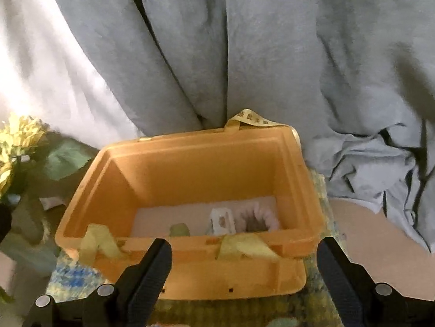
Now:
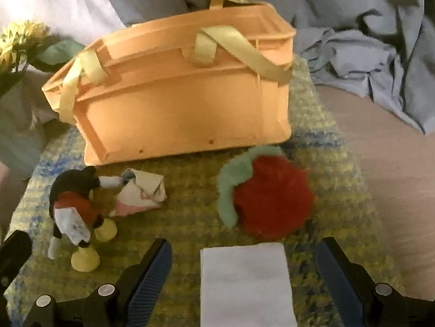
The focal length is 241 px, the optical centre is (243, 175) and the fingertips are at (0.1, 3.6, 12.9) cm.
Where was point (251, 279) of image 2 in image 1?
out of view
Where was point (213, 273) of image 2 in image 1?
out of view
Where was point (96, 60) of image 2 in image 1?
[111, 240]
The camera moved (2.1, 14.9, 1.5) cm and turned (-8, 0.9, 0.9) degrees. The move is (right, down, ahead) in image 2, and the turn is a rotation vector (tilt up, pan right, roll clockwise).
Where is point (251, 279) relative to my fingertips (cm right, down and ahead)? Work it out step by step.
In image 1: out of view, so can't triangulate
Depth ~ 18.9 cm
Right of the camera ~ 0.7 cm
Down from the camera ~ 8.8 cm
Offset = (right, down, depth) - fingertips = (0.7, 8.8, 18.9) - (0.1, 3.6, 12.9) = (0.6, 5.2, 6.0) cm
Is that point where the fingertips would close? no
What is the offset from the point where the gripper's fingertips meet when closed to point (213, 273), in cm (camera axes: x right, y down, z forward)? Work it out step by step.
In image 1: out of view, so can't triangulate
Depth ~ 19.3 cm
Right of the camera ~ -2.6 cm
Down from the camera ~ 8.4 cm
Offset = (right, down, depth) - fingertips = (-2.6, 8.4, 19.3) - (0.1, 3.6, 12.9) = (-2.7, 4.8, 6.4) cm
Is that point where the fingertips would close? no
